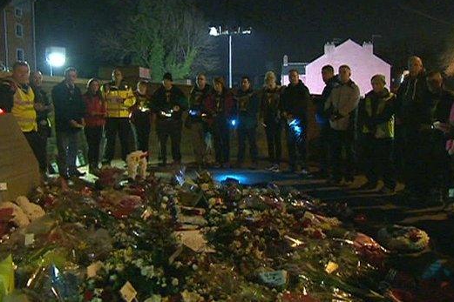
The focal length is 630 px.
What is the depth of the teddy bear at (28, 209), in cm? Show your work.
Endpoints: (20, 195), (39, 218)
Real size ≈ 25.6 cm
Size in the image = √((39 - 20)² + (218 - 195)²) = 30 px
Depth = focal length · real size / size in the image = 630 · 25.6 / 30 = 537.6 cm
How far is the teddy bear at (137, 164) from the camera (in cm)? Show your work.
Endpoints: (135, 150), (134, 179)
Real size ≈ 37.0 cm
Size in the image = √((135 - 134)² + (179 - 150)²) = 29 px
Depth = focal length · real size / size in the image = 630 · 37.0 / 29 = 803.8 cm
